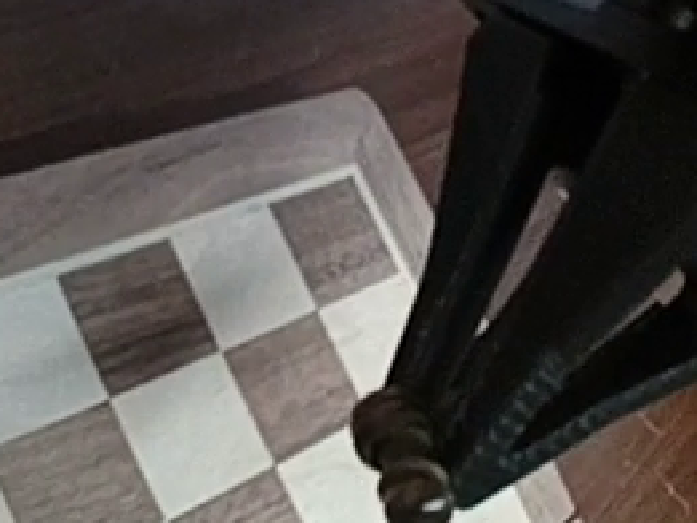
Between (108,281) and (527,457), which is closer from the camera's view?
(527,457)

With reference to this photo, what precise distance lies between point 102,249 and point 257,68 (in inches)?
3.90

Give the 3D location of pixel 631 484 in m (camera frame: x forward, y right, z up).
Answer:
(0.311, 0.103, -0.082)

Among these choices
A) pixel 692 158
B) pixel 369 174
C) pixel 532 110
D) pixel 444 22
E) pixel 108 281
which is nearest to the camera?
pixel 692 158

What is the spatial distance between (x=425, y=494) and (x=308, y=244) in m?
0.107

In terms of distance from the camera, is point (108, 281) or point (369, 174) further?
point (369, 174)

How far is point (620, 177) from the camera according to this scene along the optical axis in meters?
0.128

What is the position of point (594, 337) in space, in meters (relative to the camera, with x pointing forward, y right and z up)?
(0.135, 0.038, -0.012)

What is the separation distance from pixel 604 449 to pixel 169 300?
0.178m

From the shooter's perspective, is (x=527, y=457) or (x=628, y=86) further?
(x=527, y=457)

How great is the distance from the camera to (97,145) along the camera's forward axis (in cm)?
23.5

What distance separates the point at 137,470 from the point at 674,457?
0.736 ft

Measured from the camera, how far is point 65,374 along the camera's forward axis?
186mm

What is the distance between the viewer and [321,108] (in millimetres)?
251

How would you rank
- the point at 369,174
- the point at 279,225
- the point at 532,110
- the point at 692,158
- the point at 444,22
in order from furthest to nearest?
the point at 444,22, the point at 369,174, the point at 279,225, the point at 532,110, the point at 692,158

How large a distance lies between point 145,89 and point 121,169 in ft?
0.160

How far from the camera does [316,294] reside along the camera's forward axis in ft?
0.754

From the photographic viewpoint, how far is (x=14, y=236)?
0.189m

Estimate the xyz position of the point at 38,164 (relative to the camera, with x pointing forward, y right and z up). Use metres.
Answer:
(0.223, -0.081, 0.025)

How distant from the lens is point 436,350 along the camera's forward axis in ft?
0.513

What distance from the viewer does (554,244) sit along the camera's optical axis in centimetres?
13.6

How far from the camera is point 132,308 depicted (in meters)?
0.200

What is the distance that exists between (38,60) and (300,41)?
0.091 metres
